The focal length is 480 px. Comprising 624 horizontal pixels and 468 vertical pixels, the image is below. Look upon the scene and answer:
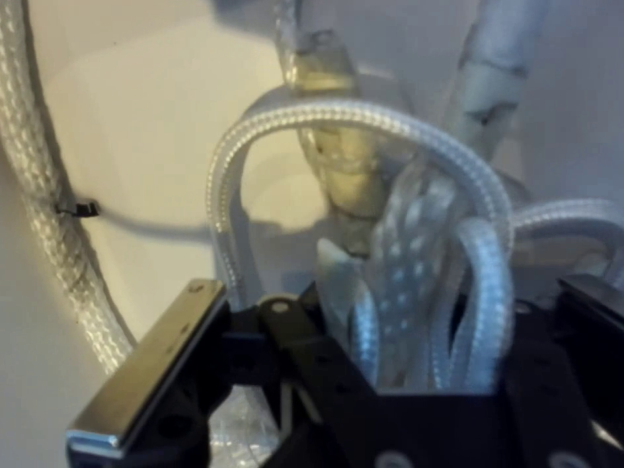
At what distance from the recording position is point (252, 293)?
18.0cm

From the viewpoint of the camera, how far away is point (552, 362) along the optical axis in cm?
10.0

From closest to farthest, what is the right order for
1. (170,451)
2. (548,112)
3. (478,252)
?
(170,451), (478,252), (548,112)

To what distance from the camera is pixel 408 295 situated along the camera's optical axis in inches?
5.15

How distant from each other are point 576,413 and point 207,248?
12.0 cm

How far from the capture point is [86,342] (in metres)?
0.191

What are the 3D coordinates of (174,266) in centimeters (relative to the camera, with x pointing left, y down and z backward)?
(5.0, 1.2, -17.4)

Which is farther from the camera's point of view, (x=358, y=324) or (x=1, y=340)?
(x=1, y=340)

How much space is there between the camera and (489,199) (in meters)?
0.122

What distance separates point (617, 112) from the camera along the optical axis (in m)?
0.135

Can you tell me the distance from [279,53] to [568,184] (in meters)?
0.091

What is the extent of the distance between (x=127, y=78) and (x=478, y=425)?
0.452 ft

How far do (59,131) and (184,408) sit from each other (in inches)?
4.52

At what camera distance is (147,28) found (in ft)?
0.480

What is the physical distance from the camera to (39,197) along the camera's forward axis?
16.6cm

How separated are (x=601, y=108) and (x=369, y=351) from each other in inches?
3.52

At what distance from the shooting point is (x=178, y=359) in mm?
102

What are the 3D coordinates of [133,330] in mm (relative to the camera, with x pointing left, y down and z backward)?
(70, 38, -185)

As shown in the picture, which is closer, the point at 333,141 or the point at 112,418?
the point at 112,418

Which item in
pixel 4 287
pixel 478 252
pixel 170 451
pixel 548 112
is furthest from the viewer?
pixel 4 287

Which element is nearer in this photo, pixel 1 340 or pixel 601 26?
pixel 601 26

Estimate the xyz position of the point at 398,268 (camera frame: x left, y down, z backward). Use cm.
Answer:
(-2.3, 0.9, -12.9)

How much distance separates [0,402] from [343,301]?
119mm
